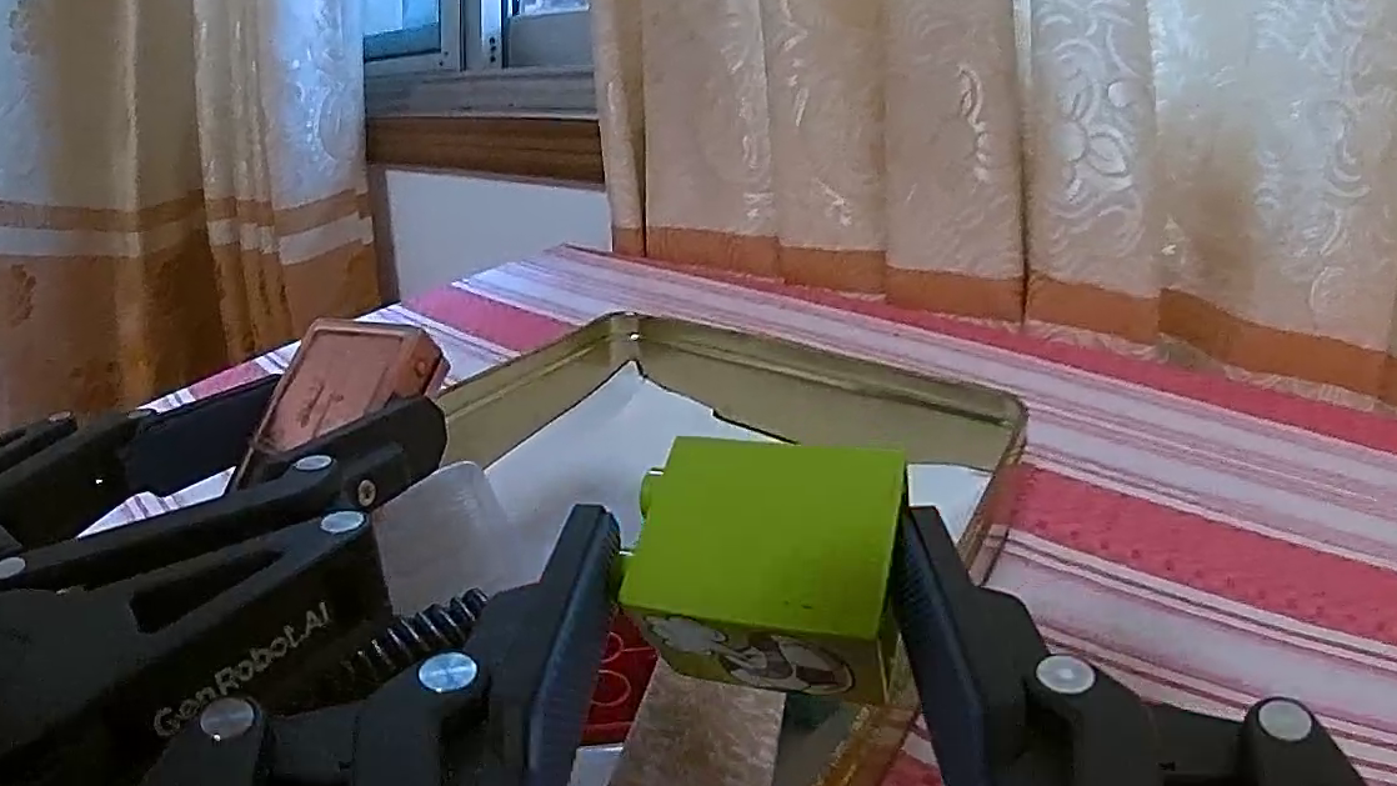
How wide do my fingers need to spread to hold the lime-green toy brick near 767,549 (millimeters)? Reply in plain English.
The true width of the lime-green toy brick near 767,549 is 38 millimeters.
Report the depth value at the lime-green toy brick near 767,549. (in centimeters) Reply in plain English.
The estimated depth of the lime-green toy brick near 767,549 from the camera is 10.5 centimeters.
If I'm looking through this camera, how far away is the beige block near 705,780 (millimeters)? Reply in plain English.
The estimated depth of the beige block near 705,780 from the camera is 108 millimeters.
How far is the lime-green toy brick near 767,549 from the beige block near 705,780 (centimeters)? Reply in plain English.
Straight-line distance, the lime-green toy brick near 767,549 to the beige block near 705,780: 4.3 centimeters.
